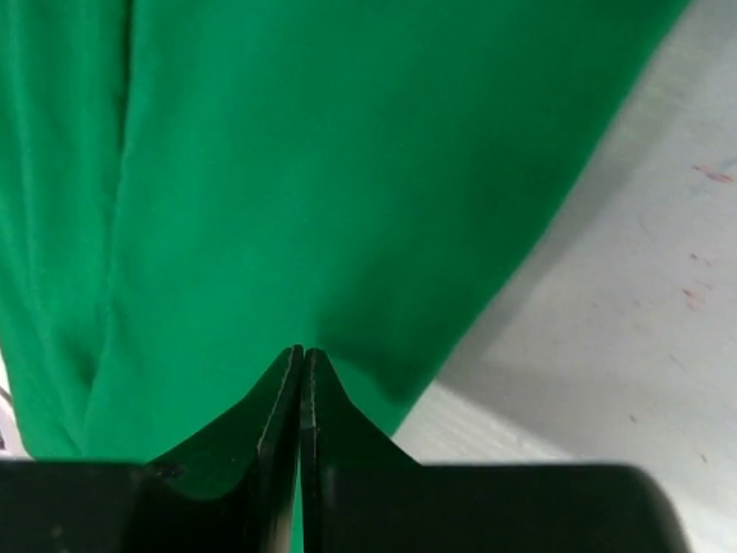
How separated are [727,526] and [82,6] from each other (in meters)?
0.192

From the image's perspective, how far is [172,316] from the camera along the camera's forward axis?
188mm

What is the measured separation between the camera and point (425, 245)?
12.8 centimetres

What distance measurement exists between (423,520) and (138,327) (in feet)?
0.612

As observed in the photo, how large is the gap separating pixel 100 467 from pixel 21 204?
0.210 metres

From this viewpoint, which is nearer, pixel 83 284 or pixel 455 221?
pixel 455 221

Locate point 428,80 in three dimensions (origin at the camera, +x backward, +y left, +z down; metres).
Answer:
(-0.111, -0.011, -0.036)

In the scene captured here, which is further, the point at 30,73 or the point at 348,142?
the point at 30,73

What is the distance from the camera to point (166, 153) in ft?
0.507

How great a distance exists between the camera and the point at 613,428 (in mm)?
128

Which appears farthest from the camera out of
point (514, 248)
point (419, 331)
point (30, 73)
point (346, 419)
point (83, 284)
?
point (83, 284)

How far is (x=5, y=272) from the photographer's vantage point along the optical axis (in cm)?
24.5

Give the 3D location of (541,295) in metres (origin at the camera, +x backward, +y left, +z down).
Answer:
(-0.123, -0.035, 0.004)

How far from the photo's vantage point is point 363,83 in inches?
4.65

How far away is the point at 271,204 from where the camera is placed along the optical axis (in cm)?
14.5

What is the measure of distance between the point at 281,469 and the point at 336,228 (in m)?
0.072

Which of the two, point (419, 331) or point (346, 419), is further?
point (419, 331)

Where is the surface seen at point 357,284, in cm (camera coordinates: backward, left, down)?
(-14.3, 0.3, 0.2)

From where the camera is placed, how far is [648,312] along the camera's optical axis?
0.370 feet

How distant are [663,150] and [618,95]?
1.2 centimetres

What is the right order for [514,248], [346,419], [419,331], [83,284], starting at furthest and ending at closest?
[83,284] → [419,331] → [514,248] → [346,419]

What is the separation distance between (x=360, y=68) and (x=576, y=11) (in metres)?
0.041

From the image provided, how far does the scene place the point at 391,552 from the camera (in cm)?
3.1
